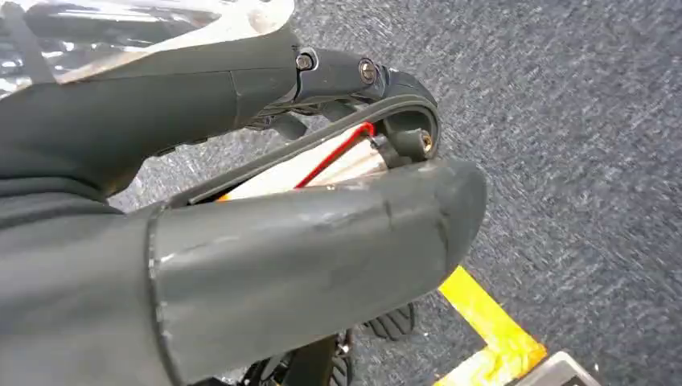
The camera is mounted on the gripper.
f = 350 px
For this image, determine the depth of the surface at [505, 69].
Options: 38 inches | 20 inches
Answer: 20 inches
In the actual world, the surface at [482, 250] is how far from the surface at [551, 141]?
Options: 7 inches | 2 inches | 3 inches
Answer: 7 inches
38 inches — is the surface at [455, 26] closer than that to the camera?
Options: Yes | No
Answer: Yes
what depth is the surface at [551, 141] at
Options: 83 inches | 40 inches | 19 inches | 9 inches
Answer: 19 inches
Measure the surface at [455, 26] to the surface at [505, 69], straight line. Use inches. A rough figure will do.
Answer: 4 inches
What distance separates the surface at [473, 363] from the surface at [553, 371]?
Options: 3 inches | 4 inches
Answer: 4 inches
In this picture, how far from the camera is the surface at [473, 363]?
Options: 6 inches | 3 inches | 20 inches | 11 inches
Answer: 20 inches
The surface at [547, 355] — depth?
Options: 9 inches | 19 inches
Answer: 19 inches
